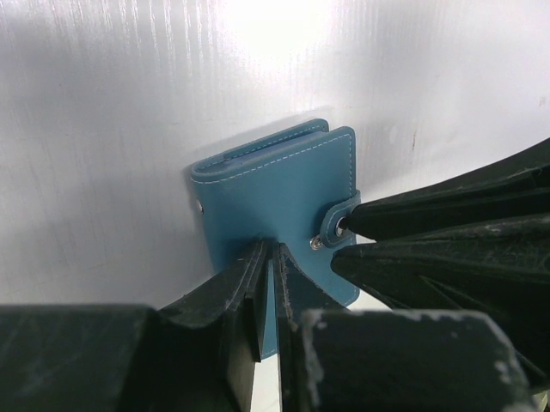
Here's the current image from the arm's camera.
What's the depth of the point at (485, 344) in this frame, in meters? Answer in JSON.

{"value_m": 0.032}

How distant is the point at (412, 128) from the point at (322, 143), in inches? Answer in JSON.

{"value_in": 3.9}

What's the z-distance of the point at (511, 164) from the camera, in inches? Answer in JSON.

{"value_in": 5.0}

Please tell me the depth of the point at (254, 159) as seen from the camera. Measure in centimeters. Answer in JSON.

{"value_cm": 13.9}

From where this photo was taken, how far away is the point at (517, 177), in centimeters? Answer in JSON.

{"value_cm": 11.9}

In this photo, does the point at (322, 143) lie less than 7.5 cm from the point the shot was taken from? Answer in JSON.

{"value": false}

